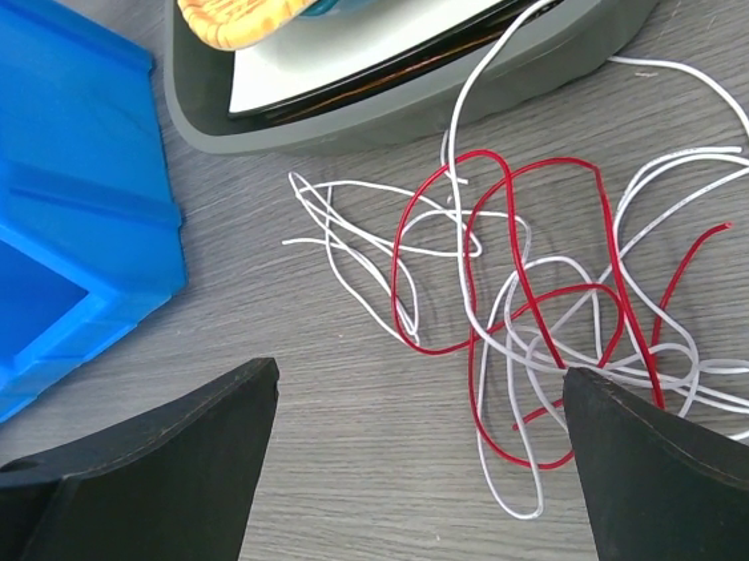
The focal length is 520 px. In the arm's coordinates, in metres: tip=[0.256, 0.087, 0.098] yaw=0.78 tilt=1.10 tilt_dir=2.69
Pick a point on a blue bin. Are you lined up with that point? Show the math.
Blue bin: pixel (89, 216)
Spot straight below the gripper: (529, 380)
Error right in the image ≈ -0.242 m
Error up in the image ≈ 0.094 m
Image right, in the arm's axes = (cos(yaw), sin(yaw)) = (cos(0.78), sin(0.78)) = (0.711, 0.703)
Image up, in the arm's axes = (-sin(yaw), cos(yaw)) = (-0.703, 0.711)
Move = error right × image right + error up × image up = -0.242 × (0.711, 0.703) + 0.094 × (-0.703, 0.711) = (-0.238, -0.103) m
Goal = tip + move = (0.256, 0.087) + (-0.238, -0.103) = (0.018, -0.016) m
Length of the move = √((-0.238)² + (-0.103)²) = 0.259 m
Lined up (within 0.02 m)? 0.259 ≥ 0.02, so no
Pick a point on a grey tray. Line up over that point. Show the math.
Grey tray: pixel (560, 47)
Spot straight below the gripper: (529, 380)
Error right in the image ≈ 0.034 m
Error up in the image ≈ 0.108 m
Image right, in the arm's axes = (cos(yaw), sin(yaw)) = (cos(0.78), sin(0.78)) = (0.711, 0.703)
Image up, in the arm's axes = (-sin(yaw), cos(yaw)) = (-0.703, 0.711)
Move = error right × image right + error up × image up = 0.034 × (0.711, 0.703) + 0.108 × (-0.703, 0.711) = (-0.052, 0.101) m
Goal = tip + move = (0.256, 0.087) + (-0.052, 0.101) = (0.204, 0.188) m
Length of the move = √((-0.052)² + 0.101²) = 0.114 m
Lined up already (within 0.02 m)? 0.114 ≥ 0.02, so no
